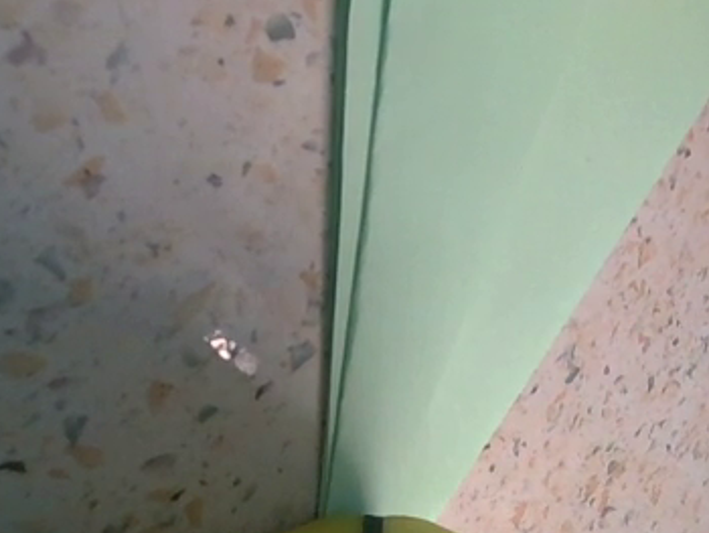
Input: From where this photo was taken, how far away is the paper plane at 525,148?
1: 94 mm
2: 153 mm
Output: 1
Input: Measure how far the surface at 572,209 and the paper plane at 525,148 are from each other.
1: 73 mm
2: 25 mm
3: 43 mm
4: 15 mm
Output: 4
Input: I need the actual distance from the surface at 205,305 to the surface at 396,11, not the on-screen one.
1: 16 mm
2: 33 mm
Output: 2
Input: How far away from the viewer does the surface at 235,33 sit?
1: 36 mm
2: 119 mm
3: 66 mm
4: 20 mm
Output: 3
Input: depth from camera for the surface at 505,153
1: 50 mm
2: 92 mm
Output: 2
